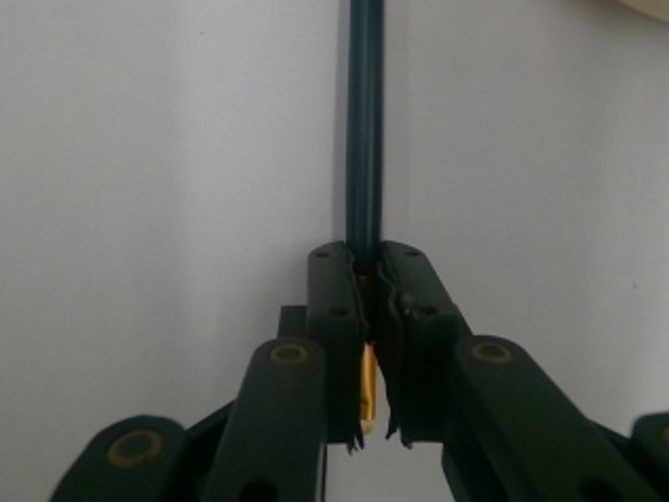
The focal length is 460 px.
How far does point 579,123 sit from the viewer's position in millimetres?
110

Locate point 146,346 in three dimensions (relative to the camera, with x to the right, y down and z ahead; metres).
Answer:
(-0.045, 0.023, 0.107)

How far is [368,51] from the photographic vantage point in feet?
0.317

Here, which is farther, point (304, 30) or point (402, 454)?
point (402, 454)

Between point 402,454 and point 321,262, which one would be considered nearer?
point 321,262

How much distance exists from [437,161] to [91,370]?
0.095 metres

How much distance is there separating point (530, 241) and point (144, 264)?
93mm

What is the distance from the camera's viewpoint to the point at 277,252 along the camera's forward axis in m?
0.107

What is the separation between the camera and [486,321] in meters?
0.118

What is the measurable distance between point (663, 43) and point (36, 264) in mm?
153

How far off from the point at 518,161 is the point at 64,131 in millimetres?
102

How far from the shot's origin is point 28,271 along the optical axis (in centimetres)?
10.0

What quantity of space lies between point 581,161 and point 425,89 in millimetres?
43

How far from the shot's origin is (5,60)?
9.1cm

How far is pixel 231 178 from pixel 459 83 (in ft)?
0.183

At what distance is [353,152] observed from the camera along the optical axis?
3.97 inches

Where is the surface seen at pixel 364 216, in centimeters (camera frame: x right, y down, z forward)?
(0.6, -0.7, 9.5)

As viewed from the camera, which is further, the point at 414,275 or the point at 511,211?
the point at 511,211

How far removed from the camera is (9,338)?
0.337ft

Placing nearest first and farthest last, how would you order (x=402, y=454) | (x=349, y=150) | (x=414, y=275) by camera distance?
(x=414, y=275)
(x=349, y=150)
(x=402, y=454)

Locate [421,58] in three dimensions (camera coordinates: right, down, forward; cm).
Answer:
(1.9, -4.3, 10.2)

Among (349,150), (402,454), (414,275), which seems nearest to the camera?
(414,275)

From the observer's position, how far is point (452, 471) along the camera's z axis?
0.226 feet
